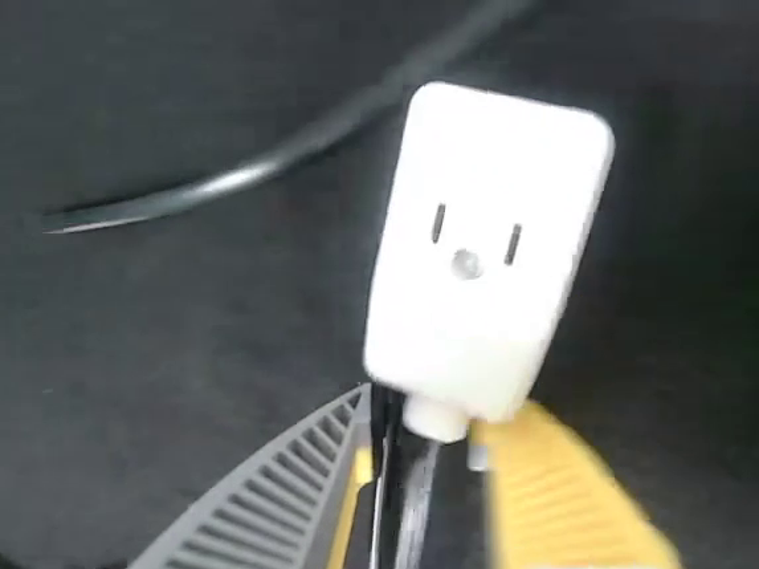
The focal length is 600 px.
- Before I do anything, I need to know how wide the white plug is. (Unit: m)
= 0.026
